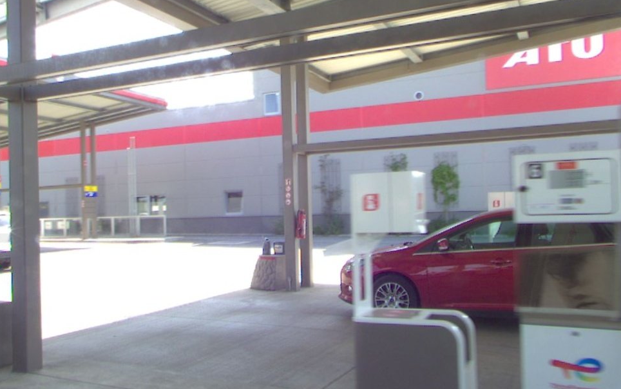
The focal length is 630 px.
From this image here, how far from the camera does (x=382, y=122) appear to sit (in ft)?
103

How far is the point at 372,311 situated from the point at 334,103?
24759mm

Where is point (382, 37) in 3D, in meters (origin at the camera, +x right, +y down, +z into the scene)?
(0.47, -1.01, 4.36)

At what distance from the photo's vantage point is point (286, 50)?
181 inches

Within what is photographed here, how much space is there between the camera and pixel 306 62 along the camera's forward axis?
15.3 feet

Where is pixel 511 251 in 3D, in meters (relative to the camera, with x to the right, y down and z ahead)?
(2.36, 0.66, 7.85)

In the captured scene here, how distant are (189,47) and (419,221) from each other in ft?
6.04

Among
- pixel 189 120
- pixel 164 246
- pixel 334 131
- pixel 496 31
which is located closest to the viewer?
pixel 496 31

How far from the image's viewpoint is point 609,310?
363cm

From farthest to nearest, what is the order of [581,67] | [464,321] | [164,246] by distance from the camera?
[581,67], [164,246], [464,321]

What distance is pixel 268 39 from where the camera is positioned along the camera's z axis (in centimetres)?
399

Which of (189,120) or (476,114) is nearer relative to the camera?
(476,114)

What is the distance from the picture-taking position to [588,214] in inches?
135

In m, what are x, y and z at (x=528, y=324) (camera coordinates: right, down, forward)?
(2.76, 1.60, 8.50)

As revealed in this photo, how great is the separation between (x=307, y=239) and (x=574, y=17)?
8.47 meters

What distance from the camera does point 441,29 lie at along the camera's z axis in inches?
166

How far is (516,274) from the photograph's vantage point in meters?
7.75

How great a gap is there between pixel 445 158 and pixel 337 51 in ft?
87.1

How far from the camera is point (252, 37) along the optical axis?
396 cm

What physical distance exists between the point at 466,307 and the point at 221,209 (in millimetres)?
27619

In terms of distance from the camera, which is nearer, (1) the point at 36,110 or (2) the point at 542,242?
(1) the point at 36,110

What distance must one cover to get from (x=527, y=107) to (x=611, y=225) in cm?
2715

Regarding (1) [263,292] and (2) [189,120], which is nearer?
(1) [263,292]
